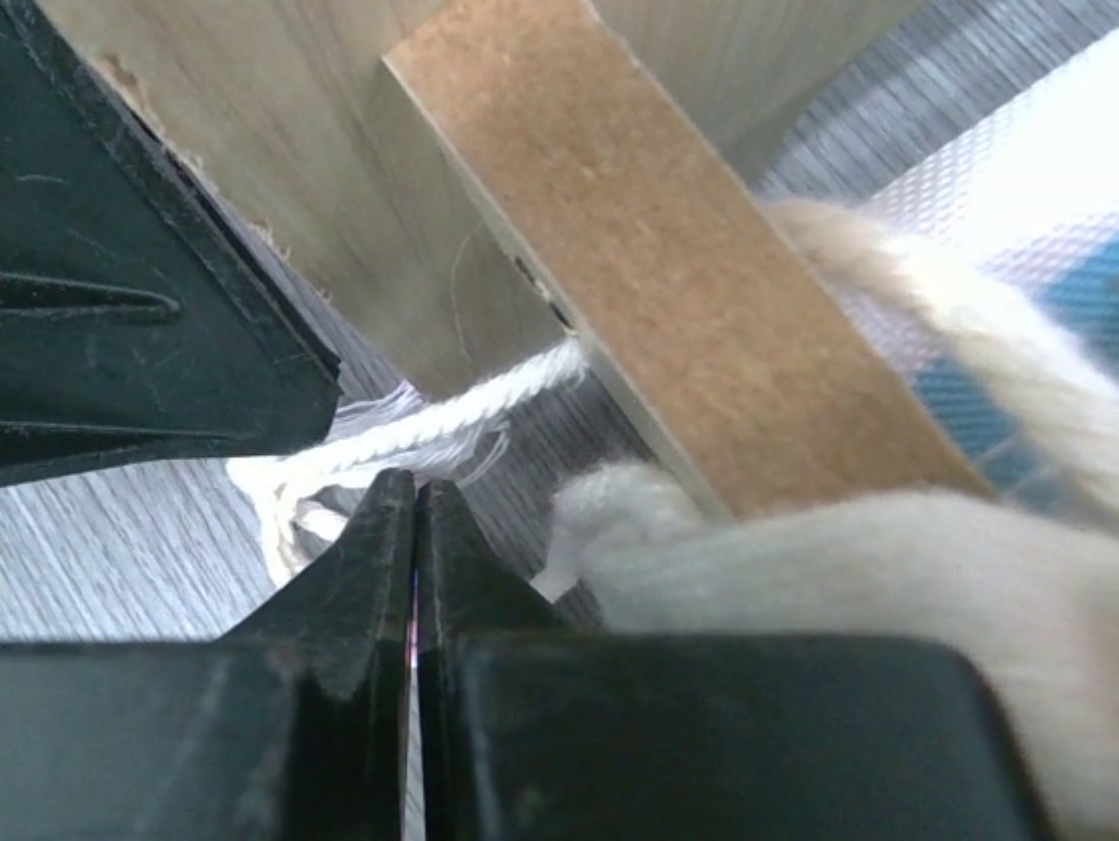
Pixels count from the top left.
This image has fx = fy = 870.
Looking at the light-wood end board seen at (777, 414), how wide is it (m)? roughly 0.013 meters
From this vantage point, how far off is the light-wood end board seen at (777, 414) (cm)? roughly 5.0 centimeters
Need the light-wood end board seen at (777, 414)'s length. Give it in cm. roughly 3.9 centimeters
